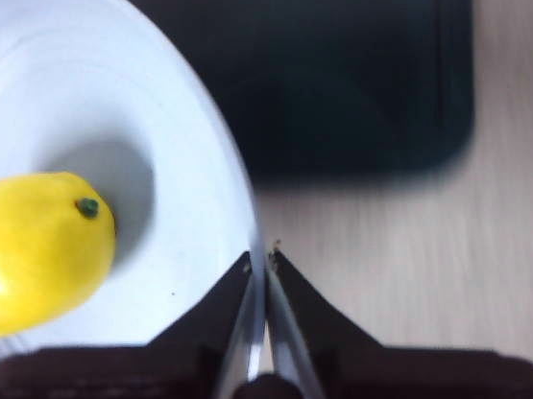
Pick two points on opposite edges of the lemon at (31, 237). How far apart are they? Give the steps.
Real size ≈ 5.7 cm
Endpoints: (31, 175), (31, 325)
Apparent size = 325 − 175 = 150 px
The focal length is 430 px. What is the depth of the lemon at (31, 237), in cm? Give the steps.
Distance from the camera = focal length × real size / apparent size = 430 × 5.7 / 150 = 16.3 cm
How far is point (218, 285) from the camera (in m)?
0.105
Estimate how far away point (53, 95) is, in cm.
18.0
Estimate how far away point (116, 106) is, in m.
0.170
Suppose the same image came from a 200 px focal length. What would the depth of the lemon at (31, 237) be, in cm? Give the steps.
Distance from the camera = focal length × real size / apparent size = 200 × 5.7 / 150 = 7.6 cm
